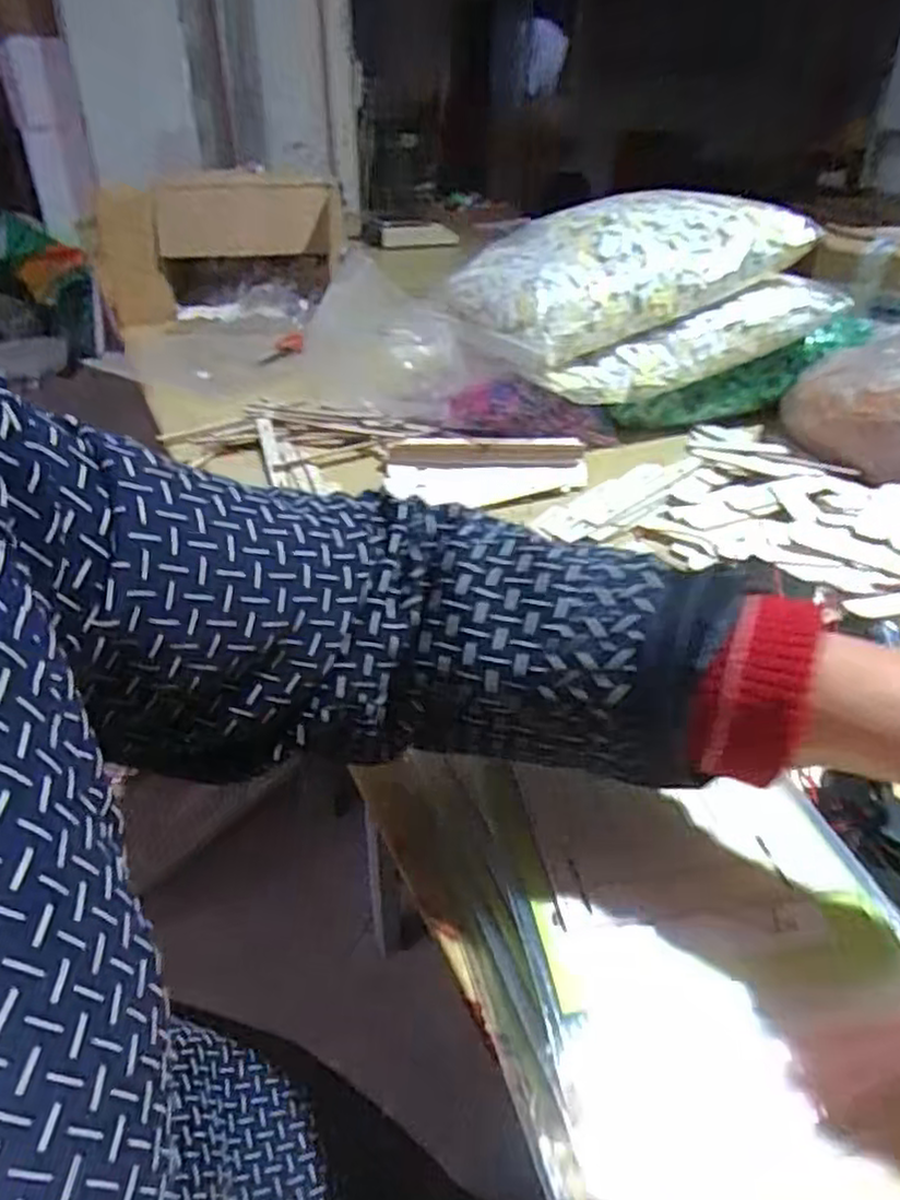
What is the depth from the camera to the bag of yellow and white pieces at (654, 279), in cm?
83.1
